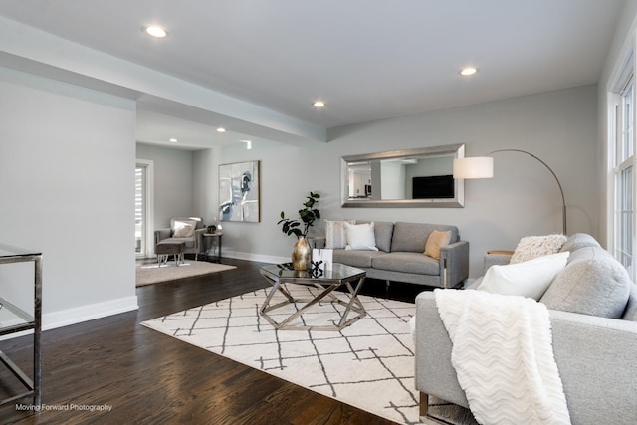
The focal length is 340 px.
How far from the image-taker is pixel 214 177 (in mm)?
7855

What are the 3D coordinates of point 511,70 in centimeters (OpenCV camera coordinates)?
(192, -142, 341)

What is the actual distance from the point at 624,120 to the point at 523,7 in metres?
1.28

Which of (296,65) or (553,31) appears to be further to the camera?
(296,65)

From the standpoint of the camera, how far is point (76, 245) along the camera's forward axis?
3199 mm

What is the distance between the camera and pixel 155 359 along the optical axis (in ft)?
7.89

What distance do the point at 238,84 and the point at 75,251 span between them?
2.32 meters

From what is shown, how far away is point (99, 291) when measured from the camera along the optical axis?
11.0 ft

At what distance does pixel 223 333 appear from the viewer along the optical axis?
2881 mm

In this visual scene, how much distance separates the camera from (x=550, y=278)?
1.71 m

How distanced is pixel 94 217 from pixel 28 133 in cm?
87

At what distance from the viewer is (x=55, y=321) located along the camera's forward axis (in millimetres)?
3033

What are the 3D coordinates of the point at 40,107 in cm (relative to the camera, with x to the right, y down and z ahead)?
(-241, -91, 297)

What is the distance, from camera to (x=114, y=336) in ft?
9.26

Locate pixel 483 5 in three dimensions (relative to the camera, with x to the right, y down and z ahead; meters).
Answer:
(1.10, -1.39, 2.29)

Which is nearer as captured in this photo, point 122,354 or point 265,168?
point 122,354

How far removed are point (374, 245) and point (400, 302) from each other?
121 centimetres

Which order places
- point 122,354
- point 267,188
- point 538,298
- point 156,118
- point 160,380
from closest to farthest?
point 538,298, point 160,380, point 122,354, point 156,118, point 267,188

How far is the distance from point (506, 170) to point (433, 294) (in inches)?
134

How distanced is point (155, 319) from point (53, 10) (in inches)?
101

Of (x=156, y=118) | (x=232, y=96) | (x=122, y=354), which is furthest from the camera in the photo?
(x=156, y=118)

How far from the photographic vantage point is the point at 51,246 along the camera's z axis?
9.98 feet

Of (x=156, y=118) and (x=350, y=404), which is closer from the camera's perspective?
(x=350, y=404)
